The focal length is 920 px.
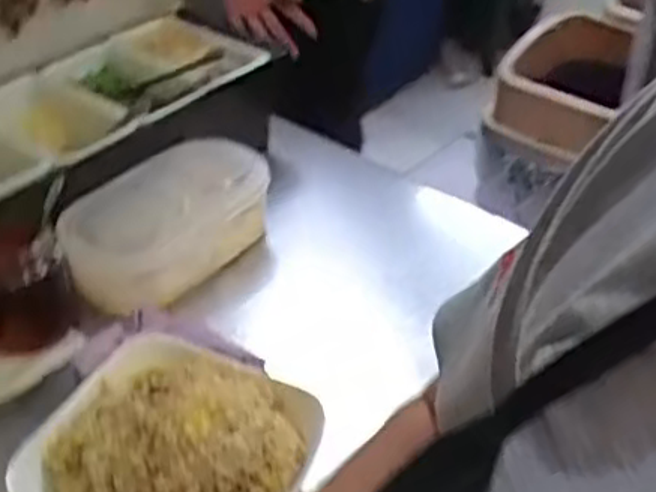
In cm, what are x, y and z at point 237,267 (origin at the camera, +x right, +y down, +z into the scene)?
(-6.9, 1.7, 70.6)

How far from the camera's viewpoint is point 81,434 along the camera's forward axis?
1.671 feet

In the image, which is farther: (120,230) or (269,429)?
(120,230)

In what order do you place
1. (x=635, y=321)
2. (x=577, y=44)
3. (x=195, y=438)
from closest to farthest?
(x=635, y=321), (x=195, y=438), (x=577, y=44)

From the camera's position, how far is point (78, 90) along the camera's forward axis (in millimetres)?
727

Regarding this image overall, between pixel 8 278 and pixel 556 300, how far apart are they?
0.420 metres

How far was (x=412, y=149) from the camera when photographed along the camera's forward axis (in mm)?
1748

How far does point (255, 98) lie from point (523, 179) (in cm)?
44.3

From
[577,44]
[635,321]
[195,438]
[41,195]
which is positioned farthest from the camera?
[577,44]

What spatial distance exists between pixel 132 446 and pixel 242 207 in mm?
227

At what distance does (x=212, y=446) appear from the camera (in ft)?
1.602

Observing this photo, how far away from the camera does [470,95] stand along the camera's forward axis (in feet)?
6.355

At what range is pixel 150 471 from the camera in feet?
1.577

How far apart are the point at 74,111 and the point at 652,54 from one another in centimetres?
72.4

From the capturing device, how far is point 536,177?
1.311 m

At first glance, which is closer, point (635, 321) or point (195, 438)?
point (635, 321)

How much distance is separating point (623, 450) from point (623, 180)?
3.36 inches

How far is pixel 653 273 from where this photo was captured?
9.51 inches

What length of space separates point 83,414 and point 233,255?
19.2 centimetres

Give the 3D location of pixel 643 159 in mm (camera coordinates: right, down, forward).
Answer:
(93, -25, 274)

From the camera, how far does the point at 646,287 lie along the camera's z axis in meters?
0.242

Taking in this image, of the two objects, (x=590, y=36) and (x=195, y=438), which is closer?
(x=195, y=438)

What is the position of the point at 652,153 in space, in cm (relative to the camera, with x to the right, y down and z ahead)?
(9.5, -2.7, 27.3)
